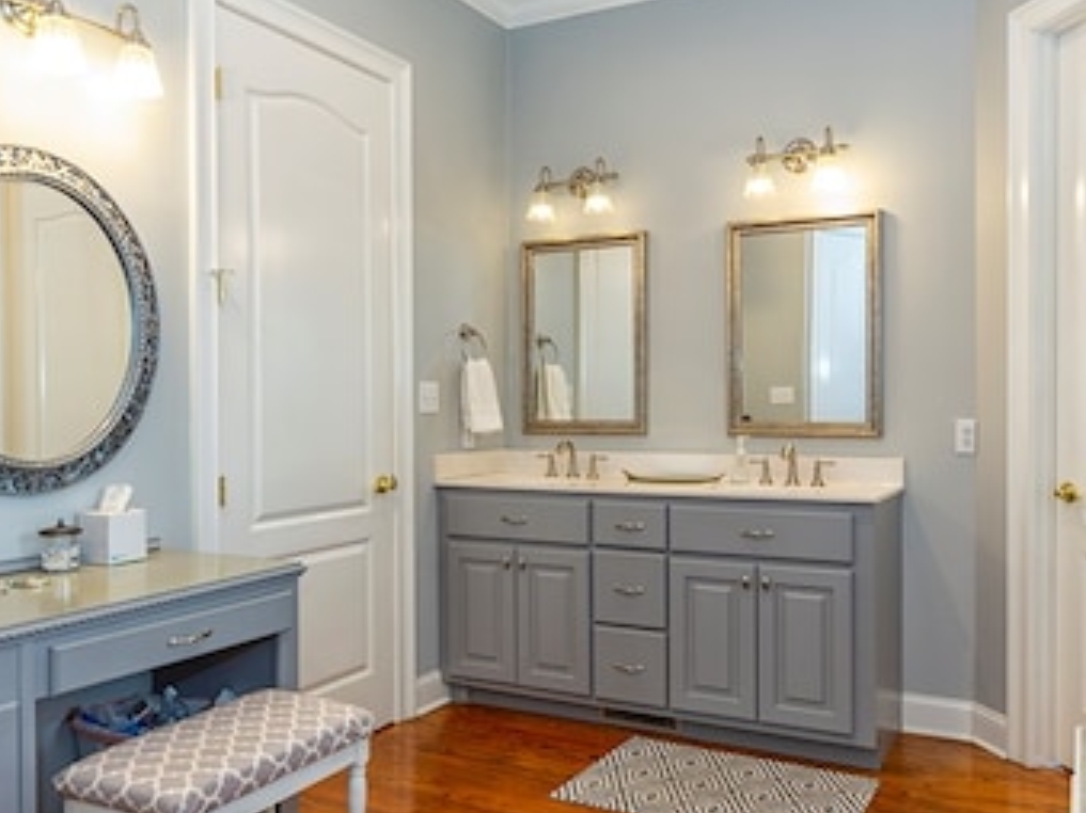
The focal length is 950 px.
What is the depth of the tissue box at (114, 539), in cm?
224.0
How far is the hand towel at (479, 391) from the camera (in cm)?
365.6
